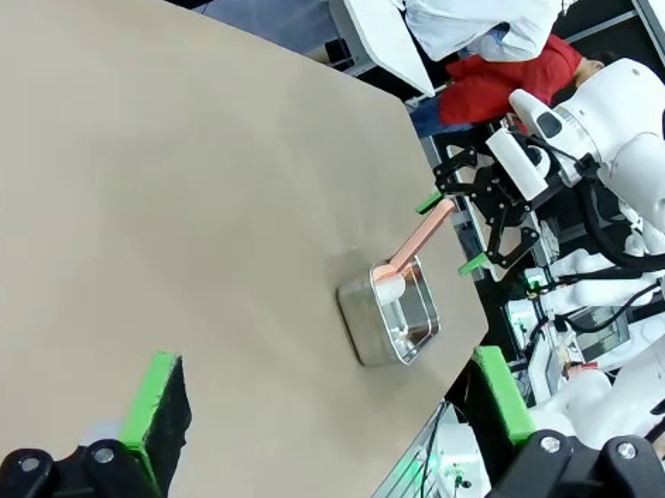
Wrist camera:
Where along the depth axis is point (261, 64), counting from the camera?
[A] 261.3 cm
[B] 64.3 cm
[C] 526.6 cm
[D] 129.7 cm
[B]
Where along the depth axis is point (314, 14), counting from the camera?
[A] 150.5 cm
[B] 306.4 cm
[B]
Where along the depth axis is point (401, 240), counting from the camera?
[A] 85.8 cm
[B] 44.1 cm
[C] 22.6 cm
[A]
